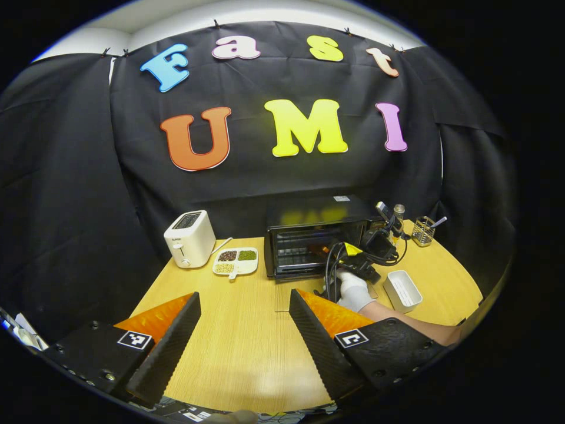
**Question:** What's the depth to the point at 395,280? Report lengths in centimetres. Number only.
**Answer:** 43.6

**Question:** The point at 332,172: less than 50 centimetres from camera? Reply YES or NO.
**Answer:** NO.

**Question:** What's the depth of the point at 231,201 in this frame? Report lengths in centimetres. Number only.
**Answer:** 74.7

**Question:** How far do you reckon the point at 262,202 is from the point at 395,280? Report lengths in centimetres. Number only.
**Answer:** 59.2

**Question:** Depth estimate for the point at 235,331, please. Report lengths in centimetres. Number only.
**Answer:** 34.0

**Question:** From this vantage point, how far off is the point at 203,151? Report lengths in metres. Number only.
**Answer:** 0.666

